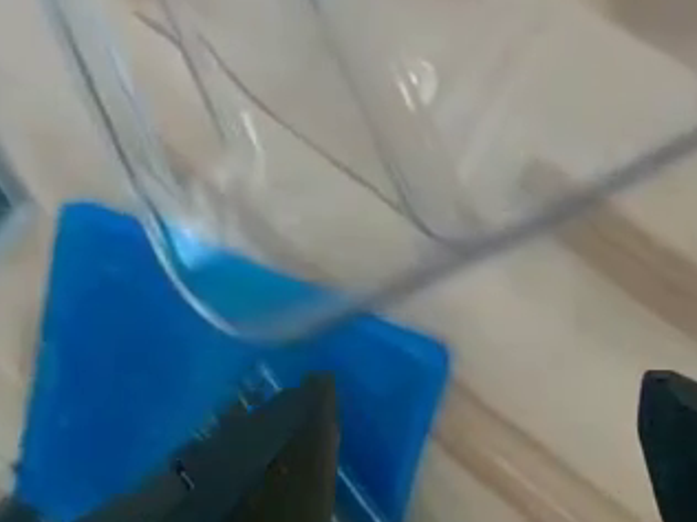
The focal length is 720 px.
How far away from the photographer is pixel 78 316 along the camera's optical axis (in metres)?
0.313

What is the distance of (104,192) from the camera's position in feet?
0.997

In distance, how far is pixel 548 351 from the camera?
0.217 m

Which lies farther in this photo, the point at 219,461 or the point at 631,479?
the point at 631,479

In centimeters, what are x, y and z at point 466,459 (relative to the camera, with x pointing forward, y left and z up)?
(23.2, -4.0, -6.6)

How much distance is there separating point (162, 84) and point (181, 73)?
1.0 cm

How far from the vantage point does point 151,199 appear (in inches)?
11.50

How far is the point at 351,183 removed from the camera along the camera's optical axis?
24.8 cm

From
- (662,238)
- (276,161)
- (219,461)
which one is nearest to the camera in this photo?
(219,461)

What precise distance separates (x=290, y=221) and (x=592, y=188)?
10.7cm

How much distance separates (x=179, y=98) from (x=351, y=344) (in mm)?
117

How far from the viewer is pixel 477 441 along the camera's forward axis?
0.230 meters

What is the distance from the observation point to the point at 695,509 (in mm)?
84

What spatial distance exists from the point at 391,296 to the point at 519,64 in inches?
3.36

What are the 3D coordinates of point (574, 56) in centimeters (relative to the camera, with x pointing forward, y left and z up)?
(20.9, -6.8, 6.1)

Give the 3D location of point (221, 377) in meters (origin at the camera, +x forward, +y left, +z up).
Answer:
(0.272, 0.046, -0.044)

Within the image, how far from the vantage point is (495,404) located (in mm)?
226

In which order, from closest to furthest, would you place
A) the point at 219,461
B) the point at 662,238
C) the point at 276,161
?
the point at 219,461, the point at 662,238, the point at 276,161

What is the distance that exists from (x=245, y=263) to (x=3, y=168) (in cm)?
13.6

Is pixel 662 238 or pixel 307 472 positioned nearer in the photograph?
pixel 307 472

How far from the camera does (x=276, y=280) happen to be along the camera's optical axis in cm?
26.2

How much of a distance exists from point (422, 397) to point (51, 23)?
219 millimetres
